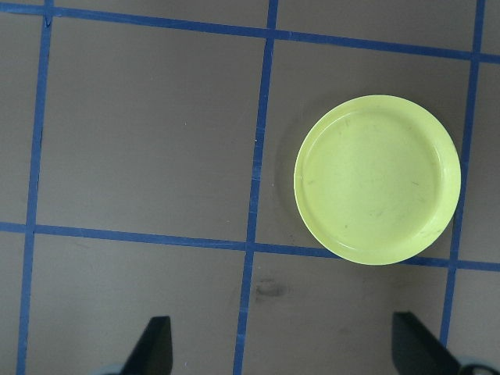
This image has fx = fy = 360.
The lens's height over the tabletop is 40 centimetres.
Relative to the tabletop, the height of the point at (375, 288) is 0 centimetres.
